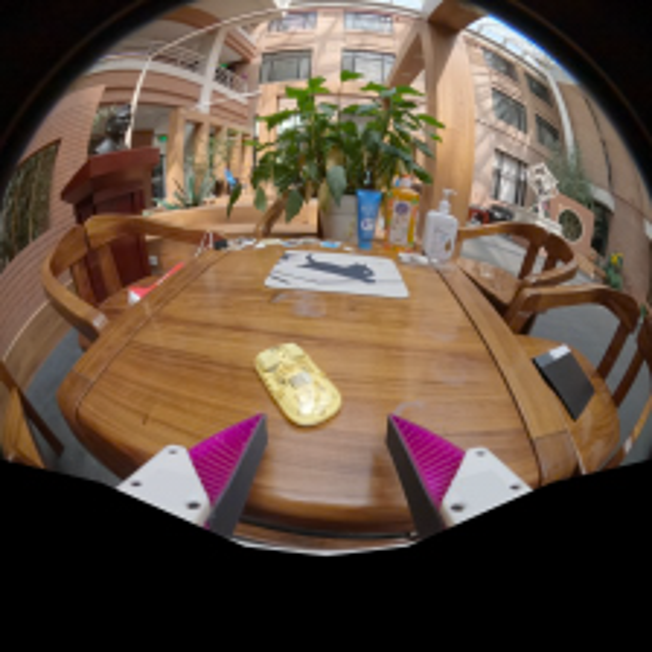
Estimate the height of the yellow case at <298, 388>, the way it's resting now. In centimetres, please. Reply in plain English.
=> The yellow case at <298, 388> stands 1.6 cm high.
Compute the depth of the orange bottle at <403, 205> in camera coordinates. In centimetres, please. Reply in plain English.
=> The orange bottle at <403, 205> is at a depth of 57.2 cm.
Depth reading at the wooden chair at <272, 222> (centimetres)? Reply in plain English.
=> From where the picture was taken, the wooden chair at <272, 222> is about 107.5 cm away.
